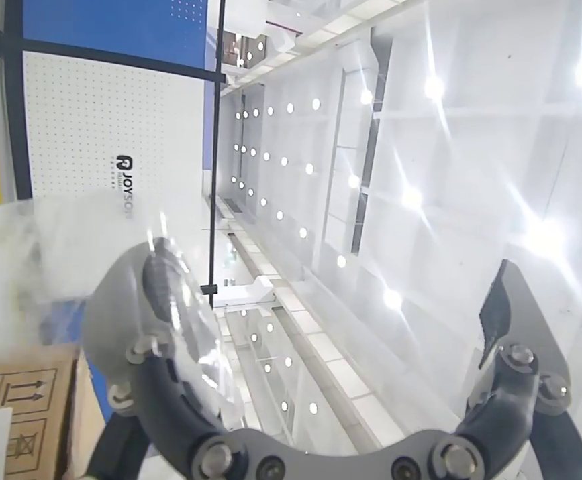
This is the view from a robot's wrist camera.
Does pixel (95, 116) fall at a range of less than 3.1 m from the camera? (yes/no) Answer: yes
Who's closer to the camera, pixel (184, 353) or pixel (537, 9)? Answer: pixel (184, 353)
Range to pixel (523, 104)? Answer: 3.54 m
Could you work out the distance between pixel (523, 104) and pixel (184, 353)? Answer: 4.79 m
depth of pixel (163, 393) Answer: 0.07 m
